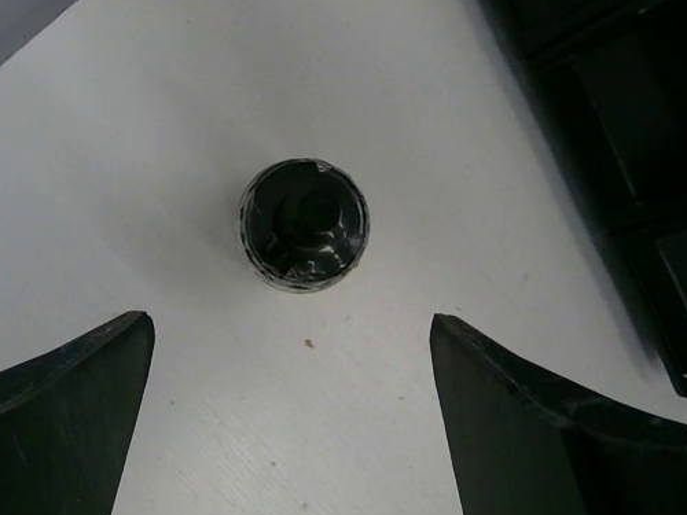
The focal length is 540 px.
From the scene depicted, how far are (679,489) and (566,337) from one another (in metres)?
0.34

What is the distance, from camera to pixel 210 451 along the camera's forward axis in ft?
1.08

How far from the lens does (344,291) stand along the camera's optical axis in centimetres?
34.3

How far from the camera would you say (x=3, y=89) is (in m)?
0.30

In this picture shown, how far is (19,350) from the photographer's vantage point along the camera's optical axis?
307mm

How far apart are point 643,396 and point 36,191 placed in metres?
0.42

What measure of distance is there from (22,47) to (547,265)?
0.36m

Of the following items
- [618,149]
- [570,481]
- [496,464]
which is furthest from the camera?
[618,149]

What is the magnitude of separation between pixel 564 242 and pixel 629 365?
9.8 centimetres

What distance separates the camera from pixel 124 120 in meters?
0.32

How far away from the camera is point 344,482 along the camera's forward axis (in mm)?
344

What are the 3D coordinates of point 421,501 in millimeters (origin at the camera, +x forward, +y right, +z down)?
(353, 51, 160)

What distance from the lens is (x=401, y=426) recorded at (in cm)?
35.0

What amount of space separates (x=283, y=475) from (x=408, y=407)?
0.09 m

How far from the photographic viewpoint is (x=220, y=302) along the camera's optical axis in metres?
0.33

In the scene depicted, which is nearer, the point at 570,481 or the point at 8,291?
the point at 570,481

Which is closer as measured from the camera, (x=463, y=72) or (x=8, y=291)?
(x=8, y=291)

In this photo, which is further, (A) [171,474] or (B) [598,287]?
(B) [598,287]

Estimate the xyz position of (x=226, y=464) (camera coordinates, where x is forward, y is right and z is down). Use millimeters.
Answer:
(330, -73, 129)

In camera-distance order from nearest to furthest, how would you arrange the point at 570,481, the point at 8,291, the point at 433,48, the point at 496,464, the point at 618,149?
the point at 570,481 → the point at 496,464 → the point at 8,291 → the point at 618,149 → the point at 433,48

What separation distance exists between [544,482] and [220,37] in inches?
12.50

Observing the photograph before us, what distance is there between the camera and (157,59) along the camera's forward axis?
0.32m

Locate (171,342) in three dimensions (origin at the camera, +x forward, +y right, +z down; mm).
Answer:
(323, -106, 52)
